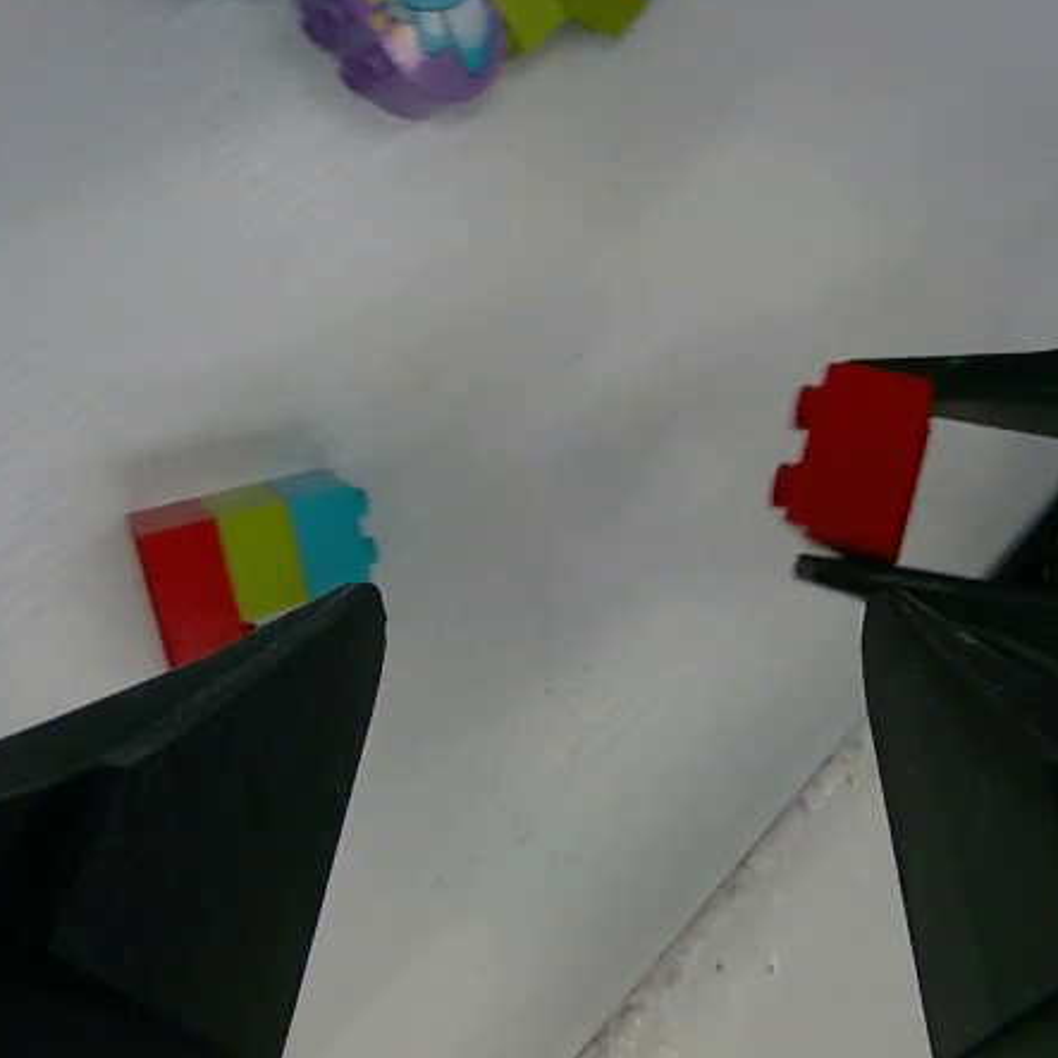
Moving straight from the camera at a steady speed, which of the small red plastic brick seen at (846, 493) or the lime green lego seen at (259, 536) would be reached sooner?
the small red plastic brick
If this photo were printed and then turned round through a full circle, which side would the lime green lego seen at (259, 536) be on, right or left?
left
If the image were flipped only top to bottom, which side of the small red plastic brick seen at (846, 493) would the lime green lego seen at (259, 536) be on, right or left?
left
